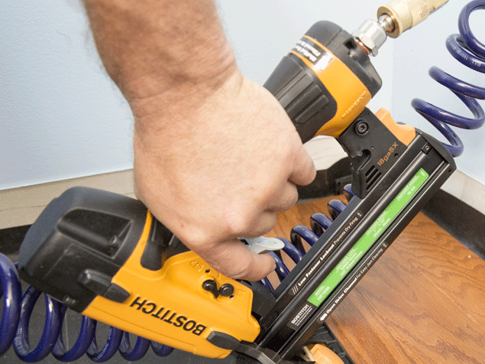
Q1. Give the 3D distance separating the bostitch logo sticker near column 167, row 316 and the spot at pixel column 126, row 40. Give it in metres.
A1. 0.217 m

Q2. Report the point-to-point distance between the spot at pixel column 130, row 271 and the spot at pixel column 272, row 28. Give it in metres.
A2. 0.432 m

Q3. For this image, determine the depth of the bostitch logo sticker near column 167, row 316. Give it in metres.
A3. 0.460 m

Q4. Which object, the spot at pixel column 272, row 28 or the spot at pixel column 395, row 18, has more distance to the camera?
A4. the spot at pixel column 272, row 28

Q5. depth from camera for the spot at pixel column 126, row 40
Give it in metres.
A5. 0.324 m

